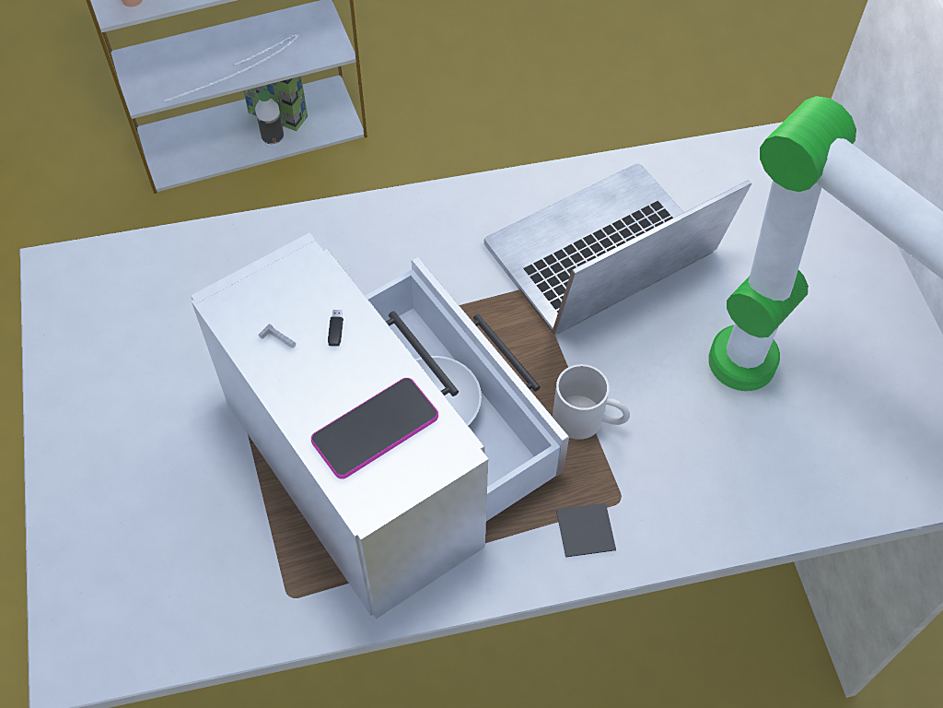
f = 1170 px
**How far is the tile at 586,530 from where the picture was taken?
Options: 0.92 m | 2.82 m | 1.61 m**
1.61 m

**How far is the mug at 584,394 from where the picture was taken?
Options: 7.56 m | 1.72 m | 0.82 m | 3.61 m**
1.72 m

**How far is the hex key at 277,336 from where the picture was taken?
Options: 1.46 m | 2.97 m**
1.46 m

